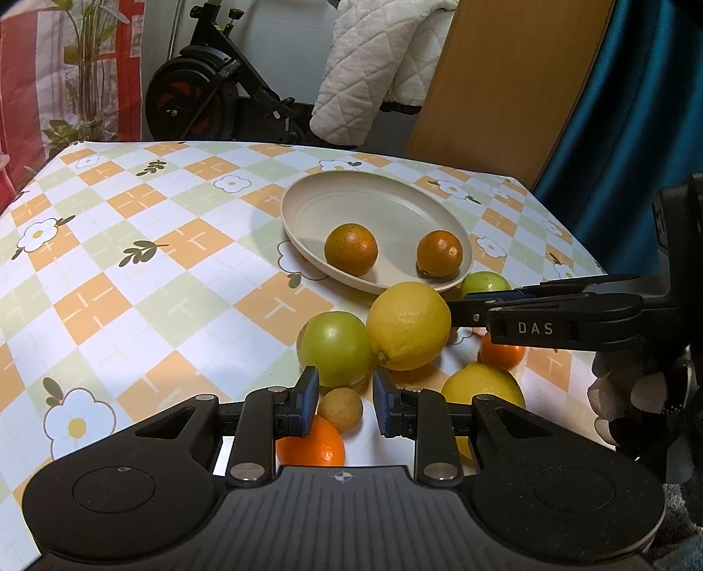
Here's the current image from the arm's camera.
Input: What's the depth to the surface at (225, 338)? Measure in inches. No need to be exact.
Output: The distance between the lens and the surface at (225, 338) is 9 in.
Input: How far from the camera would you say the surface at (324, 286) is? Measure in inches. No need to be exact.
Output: Looking through the camera, the surface at (324, 286) is about 11 in away.
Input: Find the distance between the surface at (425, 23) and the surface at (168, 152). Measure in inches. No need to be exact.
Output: Between the surface at (425, 23) and the surface at (168, 152), the distance is 28 in.
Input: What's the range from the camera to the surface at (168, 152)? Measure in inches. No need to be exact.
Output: From where the picture was taken, the surface at (168, 152) is about 15 in away.
